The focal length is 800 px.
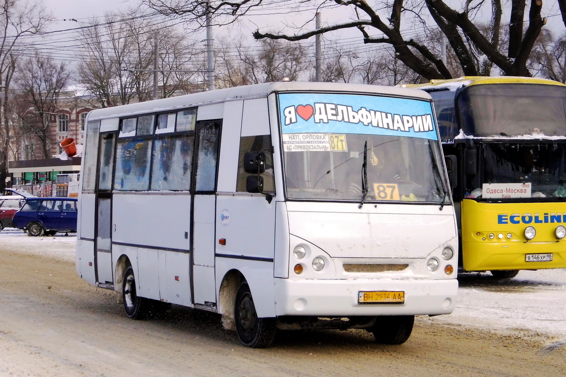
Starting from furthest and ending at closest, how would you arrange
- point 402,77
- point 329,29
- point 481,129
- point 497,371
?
point 402,77 > point 329,29 > point 481,129 > point 497,371

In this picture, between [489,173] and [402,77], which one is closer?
[489,173]

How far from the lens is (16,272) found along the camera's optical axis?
60.8 ft

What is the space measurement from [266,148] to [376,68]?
4572 centimetres

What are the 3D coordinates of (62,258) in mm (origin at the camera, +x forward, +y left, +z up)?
(23359, 6411, -2031)

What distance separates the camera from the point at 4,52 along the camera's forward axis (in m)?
60.9

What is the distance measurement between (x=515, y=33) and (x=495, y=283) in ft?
26.2

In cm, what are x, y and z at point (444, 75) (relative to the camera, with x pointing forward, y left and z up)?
(2270, -456, 318)

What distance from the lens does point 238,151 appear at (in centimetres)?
905

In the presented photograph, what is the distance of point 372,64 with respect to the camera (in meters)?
51.8

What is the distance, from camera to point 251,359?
320 inches

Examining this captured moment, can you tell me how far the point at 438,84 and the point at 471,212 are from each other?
9.34 feet

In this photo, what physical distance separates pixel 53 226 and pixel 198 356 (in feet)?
89.5

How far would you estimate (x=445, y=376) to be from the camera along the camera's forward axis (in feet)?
24.5

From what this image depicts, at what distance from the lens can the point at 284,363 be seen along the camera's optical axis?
7.92 m

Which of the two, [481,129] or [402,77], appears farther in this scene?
[402,77]

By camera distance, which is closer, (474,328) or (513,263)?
(474,328)

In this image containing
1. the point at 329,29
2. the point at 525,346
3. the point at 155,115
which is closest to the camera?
the point at 525,346

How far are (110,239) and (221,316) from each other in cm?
243

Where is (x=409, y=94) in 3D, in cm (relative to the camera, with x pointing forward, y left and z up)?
(920, -144, 108)

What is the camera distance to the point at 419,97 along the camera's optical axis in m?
9.24

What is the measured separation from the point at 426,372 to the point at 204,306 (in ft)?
9.94

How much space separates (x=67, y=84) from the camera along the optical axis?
78.3 meters
